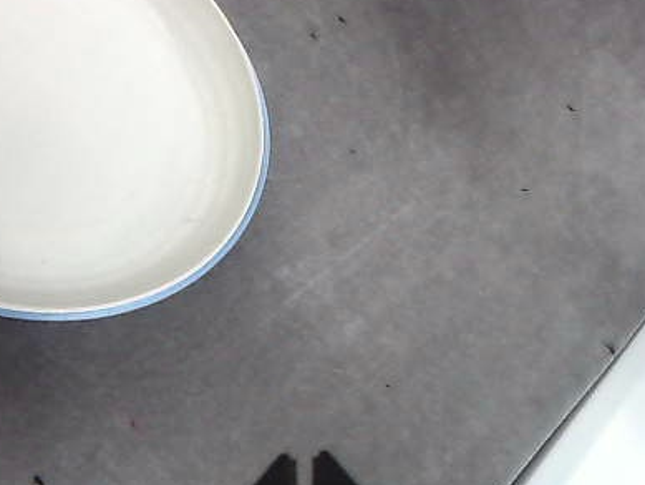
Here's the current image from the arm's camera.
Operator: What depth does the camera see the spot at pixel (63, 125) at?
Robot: 34.2 cm from the camera.
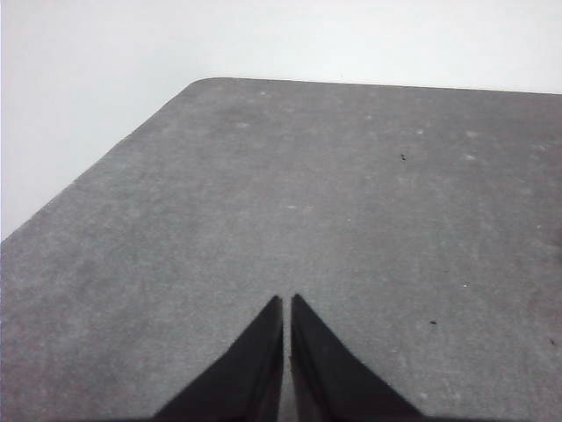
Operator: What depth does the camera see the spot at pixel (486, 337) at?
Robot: 25.4 cm from the camera.
